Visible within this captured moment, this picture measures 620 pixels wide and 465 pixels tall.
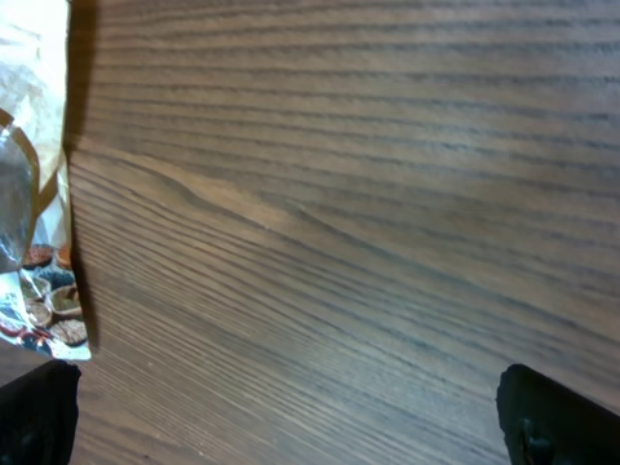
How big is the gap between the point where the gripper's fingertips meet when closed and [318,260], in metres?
0.08

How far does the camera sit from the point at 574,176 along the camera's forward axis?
0.428ft

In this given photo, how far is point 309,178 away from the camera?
6.57 inches

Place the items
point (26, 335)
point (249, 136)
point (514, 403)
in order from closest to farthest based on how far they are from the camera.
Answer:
1. point (514, 403)
2. point (249, 136)
3. point (26, 335)

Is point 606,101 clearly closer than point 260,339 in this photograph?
Yes

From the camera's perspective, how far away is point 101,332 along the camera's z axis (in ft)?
0.82

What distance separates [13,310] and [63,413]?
17.0 cm

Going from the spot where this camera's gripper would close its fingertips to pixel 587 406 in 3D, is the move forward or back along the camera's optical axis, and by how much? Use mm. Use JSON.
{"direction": "back", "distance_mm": 22}

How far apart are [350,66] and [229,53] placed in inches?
2.05

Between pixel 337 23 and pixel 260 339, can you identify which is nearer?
pixel 337 23

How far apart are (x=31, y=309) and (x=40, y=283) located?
0.051 feet

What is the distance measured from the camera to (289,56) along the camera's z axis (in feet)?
0.52

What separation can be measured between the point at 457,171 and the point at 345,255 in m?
0.05

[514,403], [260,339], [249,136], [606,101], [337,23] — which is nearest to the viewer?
[514,403]

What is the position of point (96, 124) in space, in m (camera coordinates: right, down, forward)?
(-0.108, -0.054, 0.207)

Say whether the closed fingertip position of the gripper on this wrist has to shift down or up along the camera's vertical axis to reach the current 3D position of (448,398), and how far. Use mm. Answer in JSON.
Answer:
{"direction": "down", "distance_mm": 31}

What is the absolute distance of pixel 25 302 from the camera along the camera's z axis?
21.9cm

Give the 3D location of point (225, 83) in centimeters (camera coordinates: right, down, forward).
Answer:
(-3.5, -6.2, 17.2)

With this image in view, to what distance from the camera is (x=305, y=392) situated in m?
0.20

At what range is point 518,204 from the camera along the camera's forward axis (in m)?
0.14

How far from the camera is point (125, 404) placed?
25.7 centimetres

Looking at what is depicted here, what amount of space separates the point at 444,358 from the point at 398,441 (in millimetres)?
47

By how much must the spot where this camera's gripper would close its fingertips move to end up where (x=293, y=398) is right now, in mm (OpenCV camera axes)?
(-5, 45, 104)

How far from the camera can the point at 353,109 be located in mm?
153

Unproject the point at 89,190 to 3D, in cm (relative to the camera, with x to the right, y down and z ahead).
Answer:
(-11.9, -2.3, 22.1)

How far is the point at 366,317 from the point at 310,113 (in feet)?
0.28
